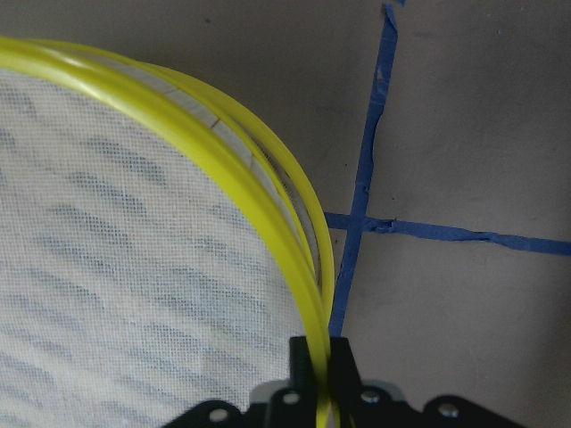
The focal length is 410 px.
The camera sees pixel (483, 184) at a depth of 0.273 m.
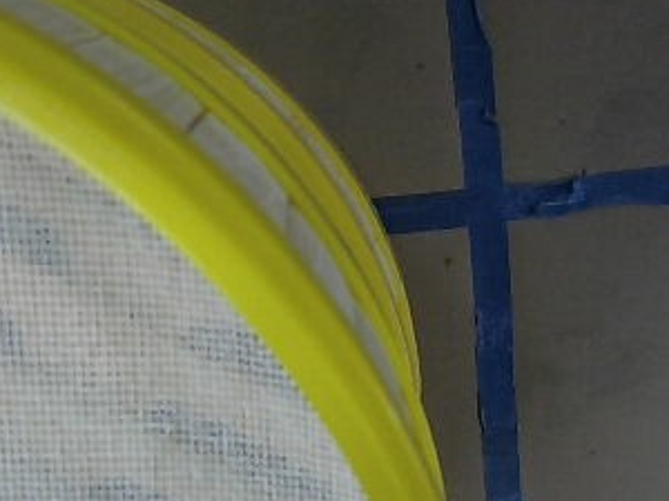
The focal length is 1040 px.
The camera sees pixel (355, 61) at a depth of 0.266 m.
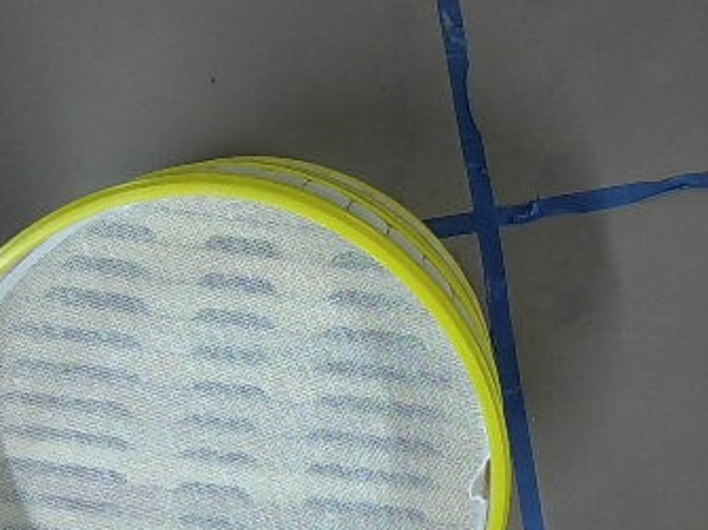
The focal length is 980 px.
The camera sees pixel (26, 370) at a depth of 0.396 m.
